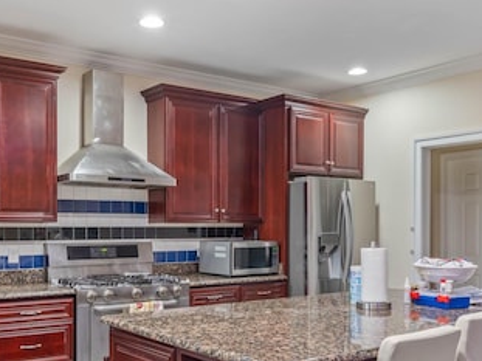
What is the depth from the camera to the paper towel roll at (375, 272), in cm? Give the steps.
Opposite edges: (373, 246), (374, 304)
Real size across the view ≈ 27.7 cm
Size in pixels = √((374 - 373)² + (304 - 246)²) = 58 px
Focal length ≈ 570 px
Distance from the camera = focal length × real size / size in pixels = 570 × 27.7 / 58 = 272.2 cm
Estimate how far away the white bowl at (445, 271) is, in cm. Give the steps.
Opposite edges: (413, 267), (476, 270)
Real size across the view ≈ 32.2 cm
Size in pixels = √((476 - 413)² + (270 - 267)²) = 63 px
Distance from the camera = focal length × real size / size in pixels = 570 × 32.2 / 63 = 291.3 cm
